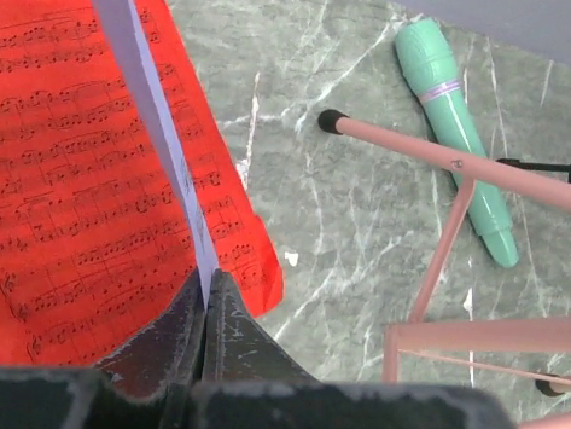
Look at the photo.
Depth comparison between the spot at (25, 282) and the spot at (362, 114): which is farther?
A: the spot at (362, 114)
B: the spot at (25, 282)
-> A
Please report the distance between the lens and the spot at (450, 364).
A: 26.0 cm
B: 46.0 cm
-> B
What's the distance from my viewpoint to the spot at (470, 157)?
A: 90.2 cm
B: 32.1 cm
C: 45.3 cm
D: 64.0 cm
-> B
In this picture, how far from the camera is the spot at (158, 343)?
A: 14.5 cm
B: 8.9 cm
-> B
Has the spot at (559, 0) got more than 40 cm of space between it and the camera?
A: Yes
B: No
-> A
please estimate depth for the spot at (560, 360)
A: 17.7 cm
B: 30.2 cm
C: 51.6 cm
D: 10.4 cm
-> C
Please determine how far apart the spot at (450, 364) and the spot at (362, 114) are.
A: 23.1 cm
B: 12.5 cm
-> A
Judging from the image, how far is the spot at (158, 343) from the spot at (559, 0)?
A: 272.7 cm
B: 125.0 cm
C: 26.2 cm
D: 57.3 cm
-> D
